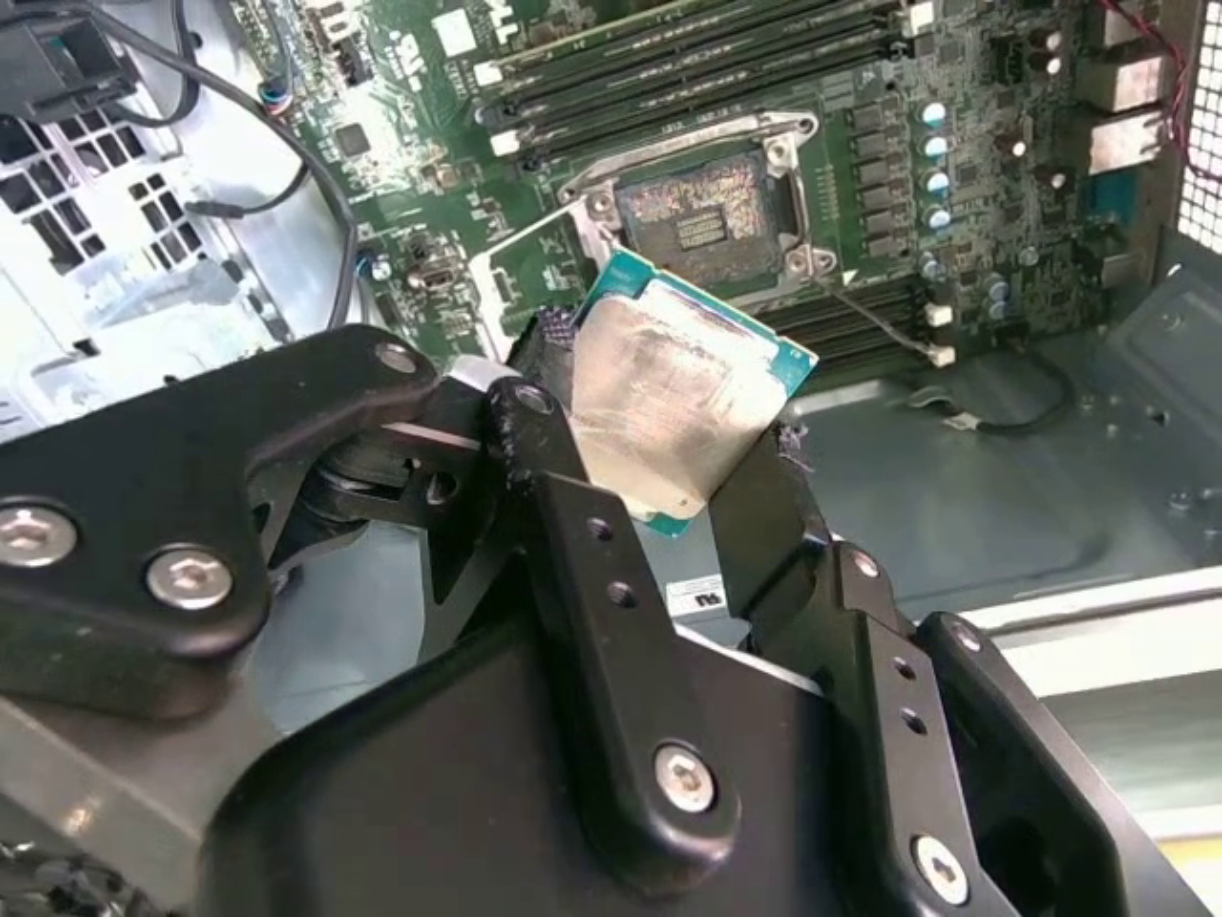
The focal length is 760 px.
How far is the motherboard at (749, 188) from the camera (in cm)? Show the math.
Actual span ~ 30.5 cm
Edge pixels: (346, 188), (1135, 188)
Apparent span = 1135 - 346 = 789 px
Distance from the camera = focal length * actual span / apparent span = 760 * 30.5 / 789 = 29.4 cm
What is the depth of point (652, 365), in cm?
14.3
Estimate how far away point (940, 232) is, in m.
0.307
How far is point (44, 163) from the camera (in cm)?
25.2
